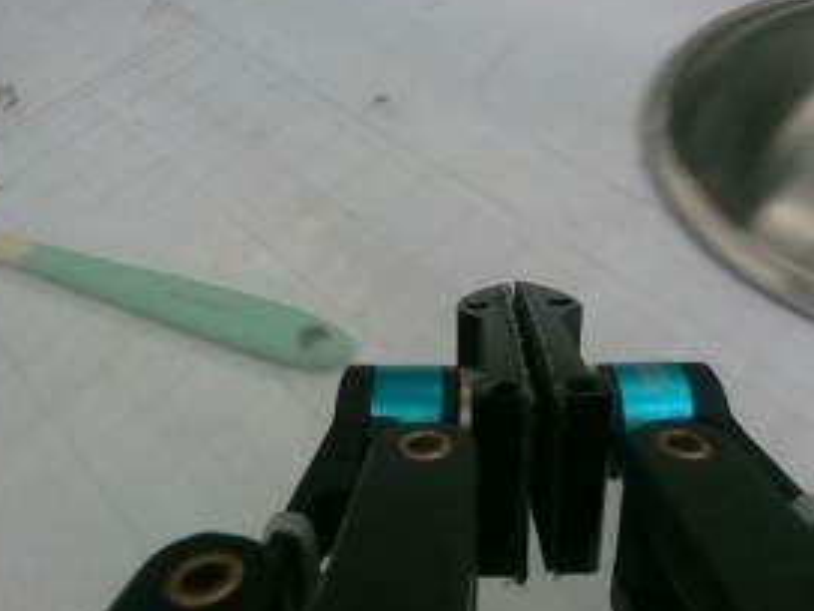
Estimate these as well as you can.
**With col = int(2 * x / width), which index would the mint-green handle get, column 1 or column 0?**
column 0

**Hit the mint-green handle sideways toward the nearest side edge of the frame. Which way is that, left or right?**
left

